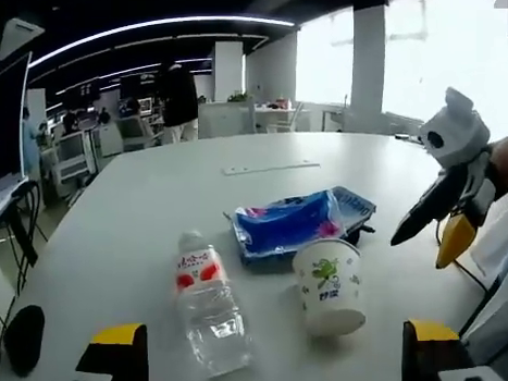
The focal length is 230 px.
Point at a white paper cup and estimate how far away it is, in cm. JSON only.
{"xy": [331, 285], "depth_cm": 18.9}
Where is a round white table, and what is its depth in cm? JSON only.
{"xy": [148, 200], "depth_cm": 45.4}
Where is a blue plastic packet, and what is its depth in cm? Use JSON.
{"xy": [287, 222], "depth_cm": 30.0}
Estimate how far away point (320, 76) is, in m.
3.506
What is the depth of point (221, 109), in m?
1.571
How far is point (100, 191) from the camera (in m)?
0.519
